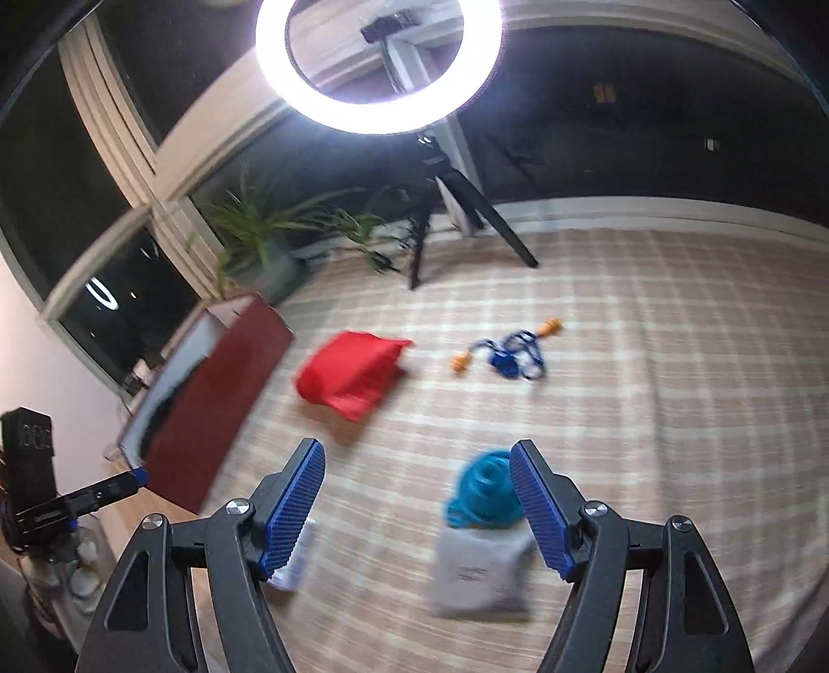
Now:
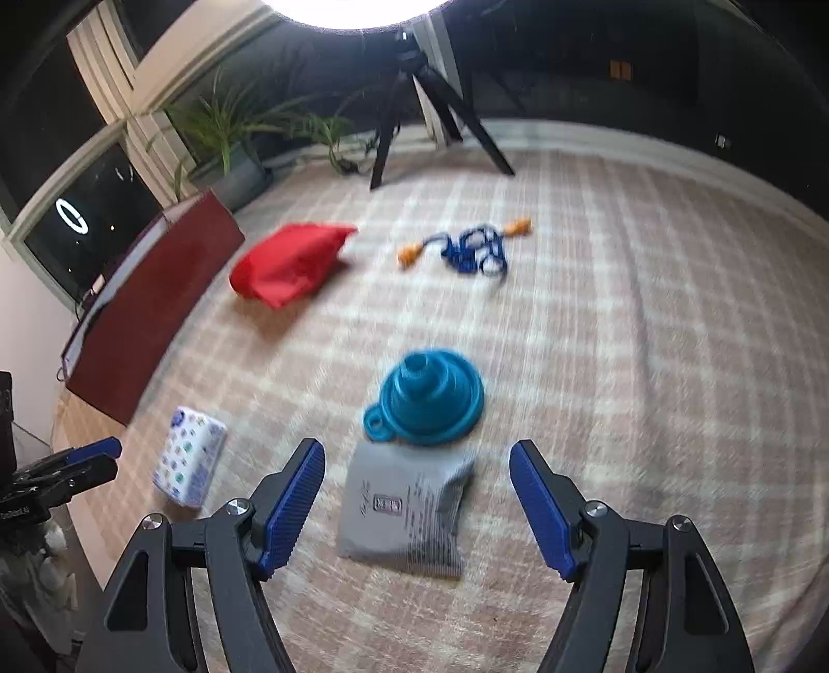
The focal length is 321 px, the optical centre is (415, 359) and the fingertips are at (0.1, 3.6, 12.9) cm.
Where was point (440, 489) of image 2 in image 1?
[511, 557]
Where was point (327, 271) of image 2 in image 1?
[389, 380]
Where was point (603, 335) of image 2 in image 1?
[626, 419]
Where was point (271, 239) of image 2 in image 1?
[329, 347]
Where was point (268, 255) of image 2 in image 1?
[333, 367]
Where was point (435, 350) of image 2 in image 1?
[496, 449]
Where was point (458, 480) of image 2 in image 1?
[525, 550]
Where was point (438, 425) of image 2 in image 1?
[504, 510]
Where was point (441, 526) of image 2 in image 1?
[514, 584]
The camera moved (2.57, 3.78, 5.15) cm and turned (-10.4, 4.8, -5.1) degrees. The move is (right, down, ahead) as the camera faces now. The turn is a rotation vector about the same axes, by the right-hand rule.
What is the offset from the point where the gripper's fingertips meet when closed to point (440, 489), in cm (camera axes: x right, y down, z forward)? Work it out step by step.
Same point in image 1: (511, 557)
Lens distortion: too large to triangulate
Depth by eye ≈ 15.3 cm
Right of the camera ≈ 1.2 cm
Down from the camera ≈ 6.5 cm
From the fingertips = (right, down, depth) − fingertips = (1.2, 6.5, 15.3) − (0.1, 3.6, 12.9) = (1.1, 2.9, 2.4) cm
Would the fingertips close on that exact spot? no
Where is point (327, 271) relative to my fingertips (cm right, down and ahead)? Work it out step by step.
Same point in image 1: (389, 380)
Lens distortion: too large to triangulate
Depth by eye ≈ 27.2 cm
Right of the camera ≈ -7.9 cm
Down from the camera ≈ -8.0 cm
From the fingertips = (right, down, depth) − fingertips = (-7.9, -8.0, 27.2) − (0.1, 3.6, 12.9) = (-8.0, -11.6, 14.3) cm
Would the fingertips close on that exact spot? no
